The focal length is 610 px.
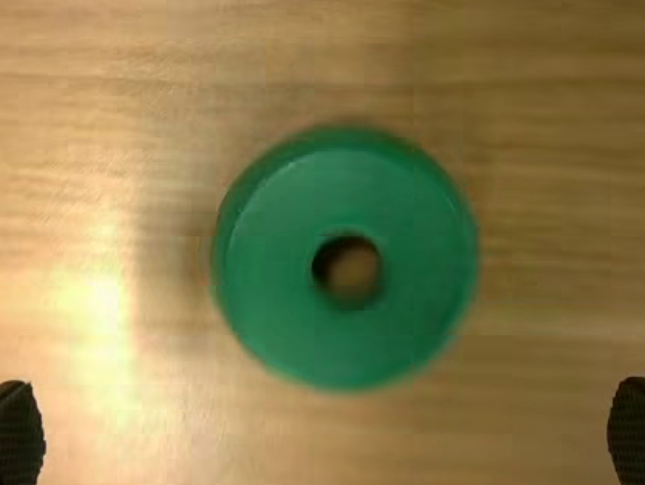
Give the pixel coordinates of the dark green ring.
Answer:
(346, 266)

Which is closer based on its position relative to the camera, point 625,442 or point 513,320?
point 625,442

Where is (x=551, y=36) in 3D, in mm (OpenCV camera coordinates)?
(51, -46, 131)

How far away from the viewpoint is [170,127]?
0.436 feet

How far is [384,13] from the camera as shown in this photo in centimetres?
12.9

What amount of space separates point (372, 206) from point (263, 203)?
0.070 ft

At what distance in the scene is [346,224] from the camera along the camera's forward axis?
4.69 inches

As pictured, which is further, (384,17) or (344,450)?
(344,450)

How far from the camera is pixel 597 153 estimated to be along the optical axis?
0.450 feet

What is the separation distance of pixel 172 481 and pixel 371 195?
8.9 cm

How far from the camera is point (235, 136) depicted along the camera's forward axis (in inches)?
5.27

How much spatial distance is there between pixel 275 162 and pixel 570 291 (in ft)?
0.255

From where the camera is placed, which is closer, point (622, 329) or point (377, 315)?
point (377, 315)

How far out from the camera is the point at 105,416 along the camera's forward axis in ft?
0.483

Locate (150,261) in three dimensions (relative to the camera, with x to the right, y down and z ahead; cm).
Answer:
(-4.0, 0.4, 13.9)

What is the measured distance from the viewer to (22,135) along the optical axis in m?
0.132

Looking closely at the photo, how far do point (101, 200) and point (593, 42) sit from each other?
0.381 ft

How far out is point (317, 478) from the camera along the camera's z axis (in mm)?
152
